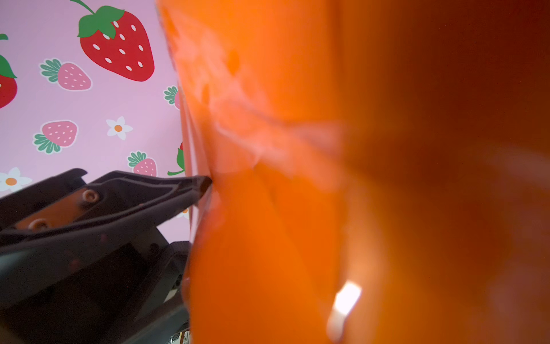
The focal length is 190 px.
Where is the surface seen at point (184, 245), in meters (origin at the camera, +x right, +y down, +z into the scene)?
(-0.057, 0.048, 0.126)

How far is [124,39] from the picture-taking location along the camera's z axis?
22.06 inches

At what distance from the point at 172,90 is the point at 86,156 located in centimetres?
30.1

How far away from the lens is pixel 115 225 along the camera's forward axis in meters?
0.068

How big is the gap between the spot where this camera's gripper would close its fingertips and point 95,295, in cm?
8.6

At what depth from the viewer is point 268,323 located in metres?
0.062

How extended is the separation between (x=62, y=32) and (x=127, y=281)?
71.9 centimetres

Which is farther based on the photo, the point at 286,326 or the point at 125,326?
the point at 125,326

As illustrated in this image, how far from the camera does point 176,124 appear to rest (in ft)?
2.134

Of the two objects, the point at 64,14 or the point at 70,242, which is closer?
the point at 70,242

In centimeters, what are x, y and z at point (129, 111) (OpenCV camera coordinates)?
(-43.1, -15.9, 58.5)

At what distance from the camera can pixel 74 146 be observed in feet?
1.752

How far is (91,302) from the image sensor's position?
92 mm

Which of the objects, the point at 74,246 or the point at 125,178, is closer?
the point at 74,246

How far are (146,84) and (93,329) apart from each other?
2.194 ft

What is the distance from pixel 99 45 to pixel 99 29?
4.0cm

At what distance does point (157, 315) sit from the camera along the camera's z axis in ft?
0.277

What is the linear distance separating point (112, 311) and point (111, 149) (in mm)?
632

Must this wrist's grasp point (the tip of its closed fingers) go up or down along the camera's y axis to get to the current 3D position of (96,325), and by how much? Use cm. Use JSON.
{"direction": "down", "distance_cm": 1.9}

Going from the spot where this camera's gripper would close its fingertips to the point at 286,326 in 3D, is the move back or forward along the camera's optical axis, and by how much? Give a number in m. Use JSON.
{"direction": "back", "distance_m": 0.034}

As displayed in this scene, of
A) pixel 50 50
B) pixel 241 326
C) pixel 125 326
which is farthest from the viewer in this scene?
pixel 50 50

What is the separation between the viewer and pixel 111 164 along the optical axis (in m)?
0.578

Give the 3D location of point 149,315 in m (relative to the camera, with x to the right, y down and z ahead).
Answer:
(-0.055, 0.062, 0.086)

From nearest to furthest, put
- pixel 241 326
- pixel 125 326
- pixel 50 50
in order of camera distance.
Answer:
pixel 241 326 → pixel 125 326 → pixel 50 50

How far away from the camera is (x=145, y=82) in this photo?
59.5 centimetres

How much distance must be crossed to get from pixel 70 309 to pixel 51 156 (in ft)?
2.180

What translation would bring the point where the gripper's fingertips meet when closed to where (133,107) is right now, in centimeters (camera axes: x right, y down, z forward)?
(-42.2, -22.3, 49.4)
